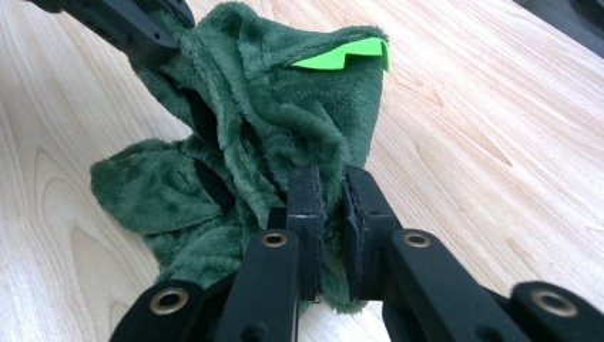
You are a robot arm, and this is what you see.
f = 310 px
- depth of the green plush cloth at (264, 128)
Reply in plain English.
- 123mm or so.
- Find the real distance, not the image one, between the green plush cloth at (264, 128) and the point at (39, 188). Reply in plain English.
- I get 183mm.
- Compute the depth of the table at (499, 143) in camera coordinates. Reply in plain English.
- About 249mm.
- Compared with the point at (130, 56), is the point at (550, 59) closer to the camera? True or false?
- false
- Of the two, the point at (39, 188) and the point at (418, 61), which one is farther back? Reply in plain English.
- The point at (418, 61) sits farther back.
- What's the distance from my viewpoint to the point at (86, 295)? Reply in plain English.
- 177mm, roughly.
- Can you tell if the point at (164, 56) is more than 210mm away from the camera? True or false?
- false
